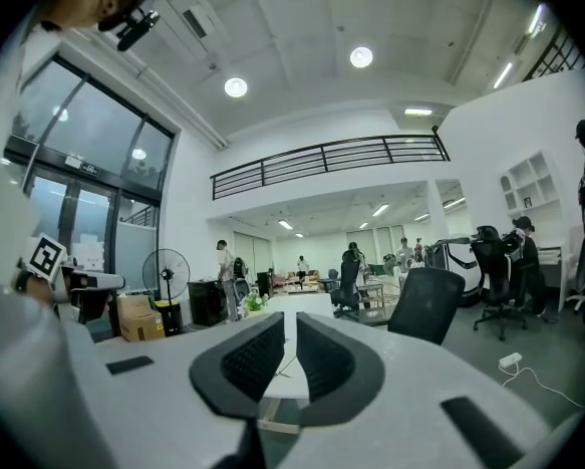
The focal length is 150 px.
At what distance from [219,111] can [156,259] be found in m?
4.511

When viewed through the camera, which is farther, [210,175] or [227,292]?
[210,175]

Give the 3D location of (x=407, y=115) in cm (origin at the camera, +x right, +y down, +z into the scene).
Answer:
(399.7, -406.5, 363.9)

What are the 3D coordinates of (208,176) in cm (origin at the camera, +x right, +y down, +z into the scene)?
(-242.1, -168.9, 383.3)

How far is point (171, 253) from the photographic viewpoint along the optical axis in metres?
2.361

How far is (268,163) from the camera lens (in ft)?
11.869

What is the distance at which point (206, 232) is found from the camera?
11.729ft

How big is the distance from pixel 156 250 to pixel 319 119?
511.1cm

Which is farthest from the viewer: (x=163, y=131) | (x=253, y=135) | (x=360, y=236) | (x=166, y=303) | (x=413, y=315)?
(x=360, y=236)

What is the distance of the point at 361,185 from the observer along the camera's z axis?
2809mm

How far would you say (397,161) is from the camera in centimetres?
285.1

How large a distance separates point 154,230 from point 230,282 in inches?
78.98

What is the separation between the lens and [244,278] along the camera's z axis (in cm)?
267.9

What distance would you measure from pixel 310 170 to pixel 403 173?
2.039 metres

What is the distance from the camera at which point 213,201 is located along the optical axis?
12.182 ft

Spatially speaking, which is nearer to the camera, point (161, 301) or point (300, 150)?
point (161, 301)

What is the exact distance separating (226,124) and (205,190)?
2412 mm

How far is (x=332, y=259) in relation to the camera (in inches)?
252.57

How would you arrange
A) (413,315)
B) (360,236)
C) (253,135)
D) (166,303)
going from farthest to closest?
(360,236) > (253,135) > (166,303) > (413,315)

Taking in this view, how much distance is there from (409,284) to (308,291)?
229.1cm

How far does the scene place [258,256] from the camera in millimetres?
6590

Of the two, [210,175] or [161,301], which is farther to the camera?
[210,175]

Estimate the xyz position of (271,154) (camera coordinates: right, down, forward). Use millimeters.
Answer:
(-543, -2111, 3658)
